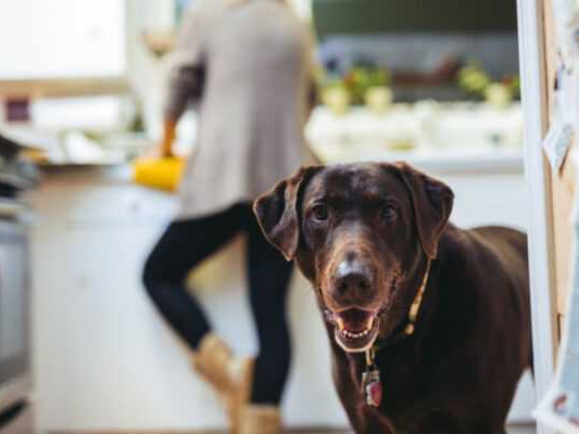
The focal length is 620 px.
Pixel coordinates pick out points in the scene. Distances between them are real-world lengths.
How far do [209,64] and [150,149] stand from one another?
0.72m

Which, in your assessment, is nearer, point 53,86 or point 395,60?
point 53,86

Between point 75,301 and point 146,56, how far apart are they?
1.29 m

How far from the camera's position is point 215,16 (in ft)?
6.14

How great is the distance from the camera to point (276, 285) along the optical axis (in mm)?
1930

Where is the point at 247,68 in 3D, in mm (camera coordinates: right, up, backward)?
(-125, 438, -1834)

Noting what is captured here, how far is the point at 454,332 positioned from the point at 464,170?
116cm

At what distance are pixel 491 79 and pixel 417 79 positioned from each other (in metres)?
0.39

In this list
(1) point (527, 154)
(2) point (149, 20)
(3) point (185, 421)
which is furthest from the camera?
(2) point (149, 20)

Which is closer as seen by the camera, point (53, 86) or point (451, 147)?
point (53, 86)

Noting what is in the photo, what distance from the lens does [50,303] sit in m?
2.21

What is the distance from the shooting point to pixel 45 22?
2.30m

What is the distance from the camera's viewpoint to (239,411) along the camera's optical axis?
1888 mm

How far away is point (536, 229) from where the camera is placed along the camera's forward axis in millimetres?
848

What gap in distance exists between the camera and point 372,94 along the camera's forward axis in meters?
3.21

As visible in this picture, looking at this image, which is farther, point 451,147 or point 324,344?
point 451,147

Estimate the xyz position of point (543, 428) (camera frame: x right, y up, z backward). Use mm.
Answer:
(350, -291, -843)

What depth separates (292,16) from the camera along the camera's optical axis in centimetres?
193

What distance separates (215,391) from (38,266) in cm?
77

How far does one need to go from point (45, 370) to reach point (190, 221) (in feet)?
2.65

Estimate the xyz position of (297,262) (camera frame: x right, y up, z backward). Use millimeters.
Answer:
(13, -75, -1026)

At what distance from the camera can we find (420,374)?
0.98m

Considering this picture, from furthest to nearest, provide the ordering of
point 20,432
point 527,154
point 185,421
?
1. point 185,421
2. point 20,432
3. point 527,154
